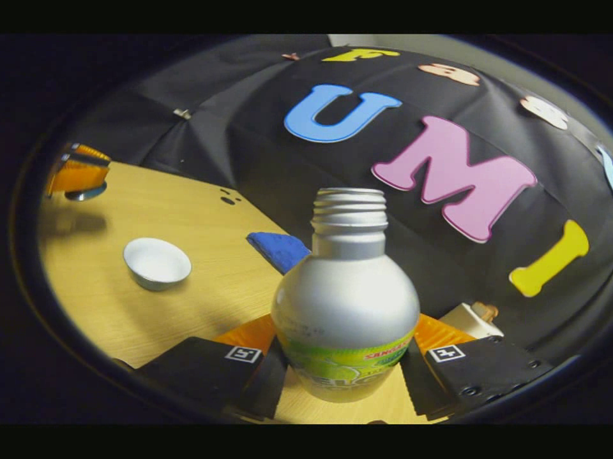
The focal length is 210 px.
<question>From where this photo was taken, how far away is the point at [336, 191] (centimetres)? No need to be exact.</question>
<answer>The point at [336, 191] sits about 8 cm away.</answer>
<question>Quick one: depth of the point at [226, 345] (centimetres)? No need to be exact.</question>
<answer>About 8 cm from the camera.</answer>
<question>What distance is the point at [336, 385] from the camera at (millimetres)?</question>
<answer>Roughly 78 mm.</answer>
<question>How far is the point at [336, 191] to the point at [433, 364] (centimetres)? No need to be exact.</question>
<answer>Somewhere around 10 cm.</answer>
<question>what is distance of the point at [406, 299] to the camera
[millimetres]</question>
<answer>That's 75 mm.</answer>
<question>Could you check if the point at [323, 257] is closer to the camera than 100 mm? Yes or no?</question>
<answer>Yes.</answer>
